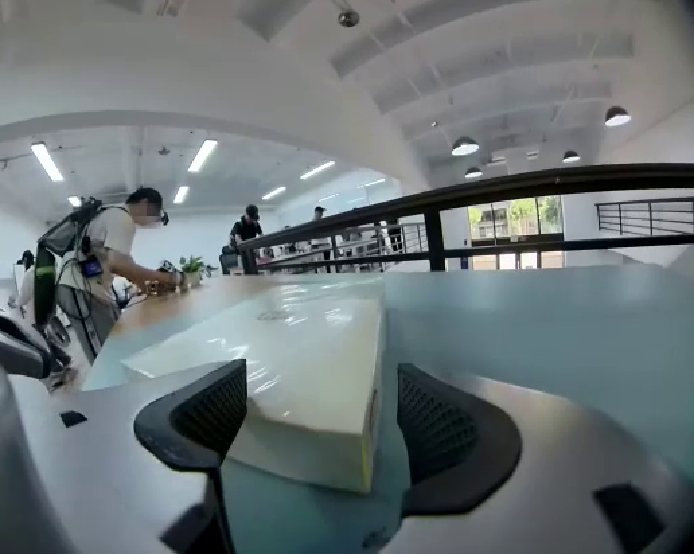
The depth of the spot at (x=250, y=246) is 1.42 meters.
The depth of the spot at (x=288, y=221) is 5.56 meters.
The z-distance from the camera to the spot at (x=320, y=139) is 2.22 meters.
